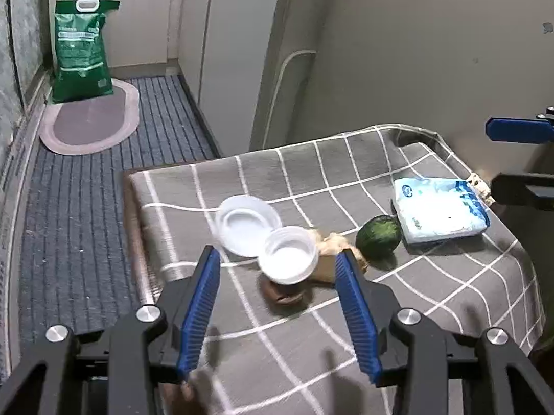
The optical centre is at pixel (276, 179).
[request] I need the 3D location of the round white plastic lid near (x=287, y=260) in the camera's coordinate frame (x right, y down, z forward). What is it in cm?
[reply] 0.7, 4.5, 16.3
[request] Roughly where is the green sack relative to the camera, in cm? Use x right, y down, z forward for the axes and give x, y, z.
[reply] -75.3, -39.2, 102.9
